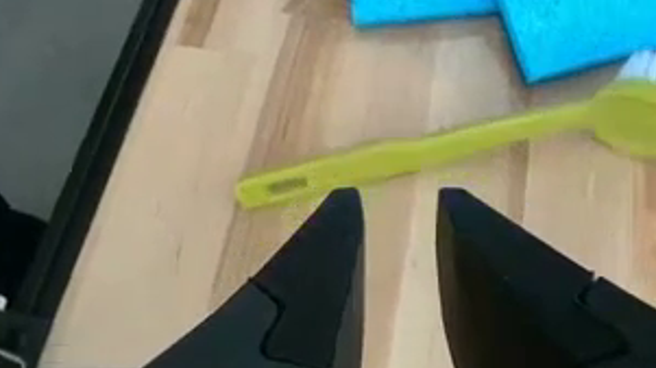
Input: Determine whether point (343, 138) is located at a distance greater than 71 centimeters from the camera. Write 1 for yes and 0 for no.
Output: 0
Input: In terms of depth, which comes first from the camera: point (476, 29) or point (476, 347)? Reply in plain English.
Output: Point (476, 347) sits closer.
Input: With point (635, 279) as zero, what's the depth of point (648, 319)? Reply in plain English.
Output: Depth difference is -20.9 centimeters.
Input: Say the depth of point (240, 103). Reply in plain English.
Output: That's 34.1 centimeters.
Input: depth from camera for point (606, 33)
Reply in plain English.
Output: It's 30.7 centimeters away.
